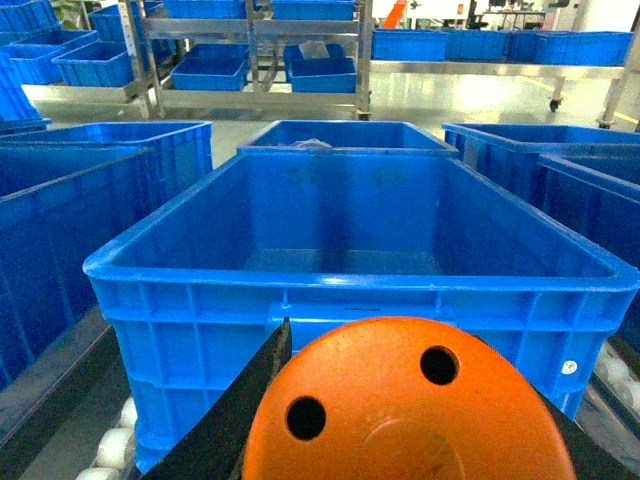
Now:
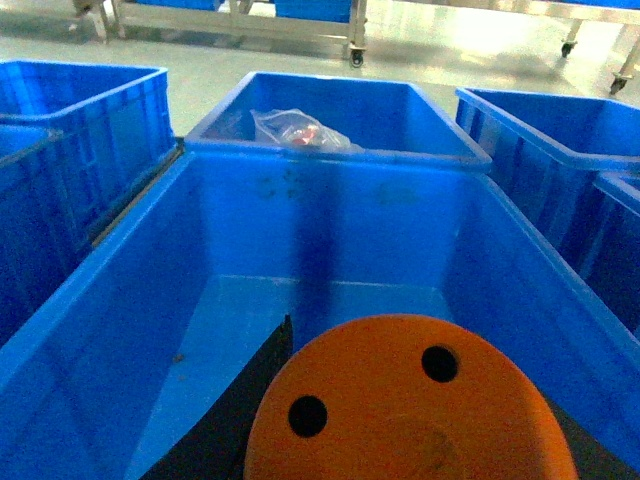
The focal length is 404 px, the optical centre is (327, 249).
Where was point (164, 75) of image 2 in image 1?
[209, 126]
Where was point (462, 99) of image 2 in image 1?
[447, 130]
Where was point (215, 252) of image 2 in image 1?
[258, 229]
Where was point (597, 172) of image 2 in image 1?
[538, 154]
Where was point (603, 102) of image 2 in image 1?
[567, 127]
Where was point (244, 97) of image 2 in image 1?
[272, 136]
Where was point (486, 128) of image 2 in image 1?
[468, 146]
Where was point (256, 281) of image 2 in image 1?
[288, 251]
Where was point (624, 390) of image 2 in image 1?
[519, 227]
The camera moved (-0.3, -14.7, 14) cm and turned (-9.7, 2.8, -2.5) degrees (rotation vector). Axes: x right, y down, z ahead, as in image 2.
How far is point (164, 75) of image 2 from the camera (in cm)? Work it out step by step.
In image 1: (209, 126)
Lens distortion: small
Corrected for the turn = (209, 126) rotated by (9.7, -2.8, 2.5) degrees = (185, 38)
Disparity in y = 38 − 75 = -37 px
Pixels from centre = 38 − 249 = -211 px
Depth = (focal length × move down − pixels from centre × move ahead) ÷ disparity = (404 × (-14.7) − (-211) × 14) ÷ (-37) = (-5938.8 − (-2954)) ÷ (-37) = -2984.8 ÷ (-37) = 80.7 cm
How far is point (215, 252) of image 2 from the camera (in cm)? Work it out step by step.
In image 1: (258, 229)
Lens distortion: small
Corrected for the turn = (258, 229) rotated by (9.7, -2.8, 2.5) degrees = (238, 155)
Disparity in y = 155 − 252 = -97 px
Pixels from centre = 155 − 249 = -94 px
Depth = (focal length × move down − pixels from centre × move ahead) ÷ disparity = (404 × (-14.7) − (-94) × 14) ÷ (-97) = (-5938.8 − (-1316)) ÷ (-97) = -4622.8 ÷ (-97) = 47.7 cm
